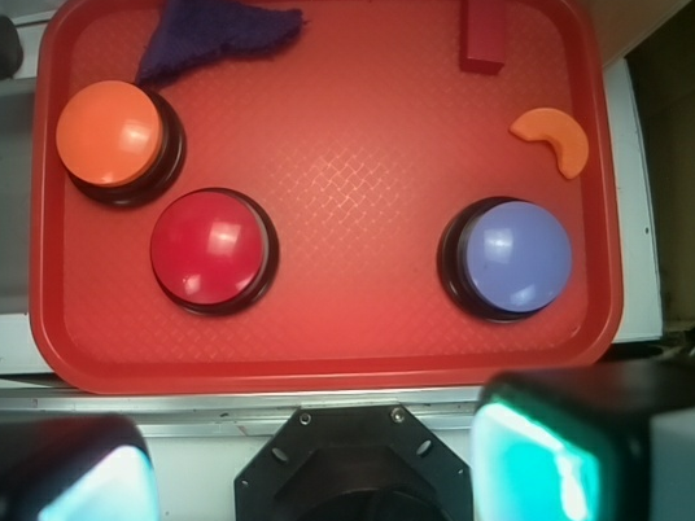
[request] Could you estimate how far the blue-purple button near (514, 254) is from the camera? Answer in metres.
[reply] I'd estimate 0.275 m.
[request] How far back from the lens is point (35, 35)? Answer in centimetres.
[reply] Around 30.2 cm.
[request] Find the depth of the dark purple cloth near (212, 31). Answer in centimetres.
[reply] Around 29.4 cm.
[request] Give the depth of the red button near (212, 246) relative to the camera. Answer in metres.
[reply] 0.253 m, roughly.
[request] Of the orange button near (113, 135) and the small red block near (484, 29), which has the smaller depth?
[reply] I'd say the orange button.
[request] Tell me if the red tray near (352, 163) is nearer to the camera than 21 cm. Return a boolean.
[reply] False
